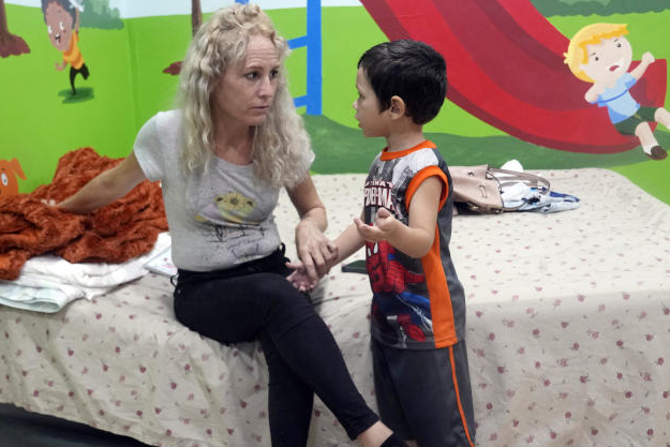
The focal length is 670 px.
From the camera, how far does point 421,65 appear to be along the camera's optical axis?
53.4 inches

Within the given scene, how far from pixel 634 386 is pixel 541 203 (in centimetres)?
102

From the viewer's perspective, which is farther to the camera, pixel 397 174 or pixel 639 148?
pixel 639 148

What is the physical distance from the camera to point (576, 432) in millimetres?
1632

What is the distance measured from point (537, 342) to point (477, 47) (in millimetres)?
1811

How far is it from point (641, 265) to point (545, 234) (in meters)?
0.44

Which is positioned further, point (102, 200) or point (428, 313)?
point (102, 200)

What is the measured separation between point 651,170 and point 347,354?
2.14 m

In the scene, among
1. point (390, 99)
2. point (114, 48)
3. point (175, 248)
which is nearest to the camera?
point (390, 99)

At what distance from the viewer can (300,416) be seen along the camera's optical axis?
1478mm

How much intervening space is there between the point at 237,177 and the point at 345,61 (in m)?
1.68

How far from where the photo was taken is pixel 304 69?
3155mm

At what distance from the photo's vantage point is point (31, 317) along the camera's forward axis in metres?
1.70

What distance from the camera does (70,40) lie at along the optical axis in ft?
8.65

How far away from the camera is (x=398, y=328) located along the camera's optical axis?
146cm

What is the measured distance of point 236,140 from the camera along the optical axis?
1624 mm

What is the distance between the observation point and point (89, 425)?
5.55ft

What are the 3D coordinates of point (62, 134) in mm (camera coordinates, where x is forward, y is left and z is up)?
(2548, 1049, 341)

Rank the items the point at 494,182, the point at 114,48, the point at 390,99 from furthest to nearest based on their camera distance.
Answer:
1. the point at 114,48
2. the point at 494,182
3. the point at 390,99

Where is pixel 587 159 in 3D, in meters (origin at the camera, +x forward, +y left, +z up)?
(3.13, -1.17, 0.29)

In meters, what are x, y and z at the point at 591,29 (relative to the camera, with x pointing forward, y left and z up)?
(2.99, -1.12, 0.85)

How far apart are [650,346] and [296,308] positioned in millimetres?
855

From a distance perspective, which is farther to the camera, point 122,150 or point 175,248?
point 122,150
